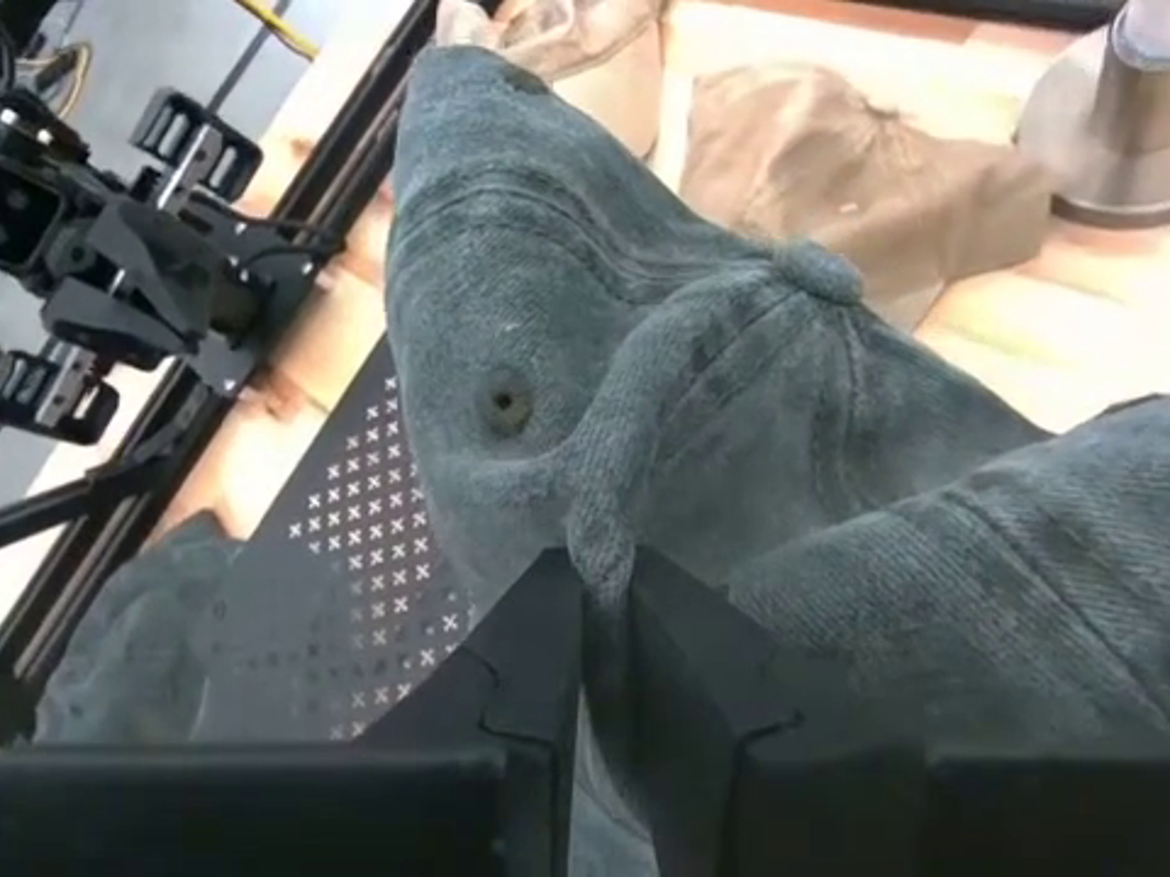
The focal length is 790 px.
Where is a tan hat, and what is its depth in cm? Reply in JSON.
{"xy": [812, 166], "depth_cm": 37.0}
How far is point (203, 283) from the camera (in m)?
0.378
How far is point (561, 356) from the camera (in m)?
0.116
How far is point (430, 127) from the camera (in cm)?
13.0
